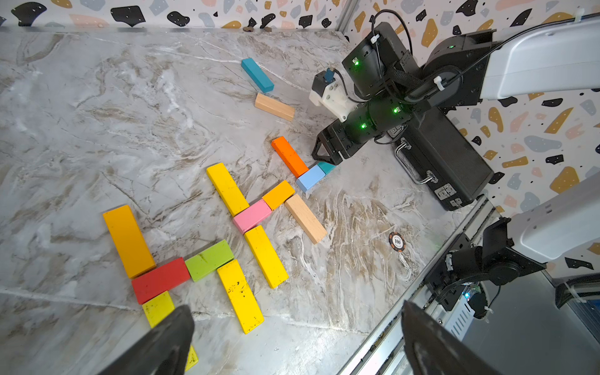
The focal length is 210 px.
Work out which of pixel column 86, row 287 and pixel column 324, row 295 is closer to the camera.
pixel column 86, row 287
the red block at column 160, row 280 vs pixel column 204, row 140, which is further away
pixel column 204, row 140
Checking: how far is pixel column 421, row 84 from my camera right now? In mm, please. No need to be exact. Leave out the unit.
271
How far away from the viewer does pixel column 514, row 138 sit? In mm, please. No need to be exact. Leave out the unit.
569
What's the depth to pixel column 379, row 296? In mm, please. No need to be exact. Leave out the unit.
379
